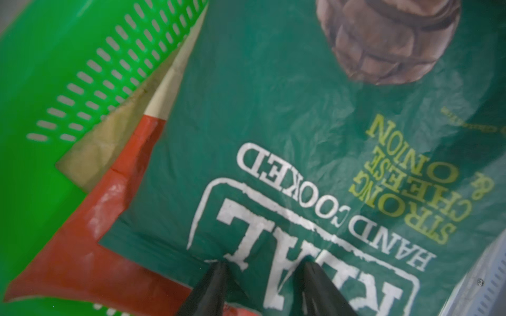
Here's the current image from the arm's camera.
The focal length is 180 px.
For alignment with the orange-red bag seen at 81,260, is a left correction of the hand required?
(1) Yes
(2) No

1

